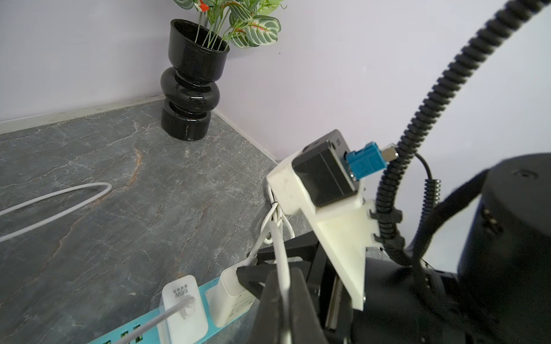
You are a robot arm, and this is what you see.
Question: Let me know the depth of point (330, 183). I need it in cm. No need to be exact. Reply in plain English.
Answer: It's 10 cm away.

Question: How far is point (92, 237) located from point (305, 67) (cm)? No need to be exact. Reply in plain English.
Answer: 46 cm

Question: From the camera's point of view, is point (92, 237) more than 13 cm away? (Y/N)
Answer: Y.

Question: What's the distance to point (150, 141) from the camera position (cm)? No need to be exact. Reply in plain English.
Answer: The depth is 37 cm.

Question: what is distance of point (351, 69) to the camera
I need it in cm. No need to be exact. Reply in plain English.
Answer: Looks like 41 cm.

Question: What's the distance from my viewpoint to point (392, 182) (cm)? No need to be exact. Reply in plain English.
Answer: Its depth is about 9 cm.

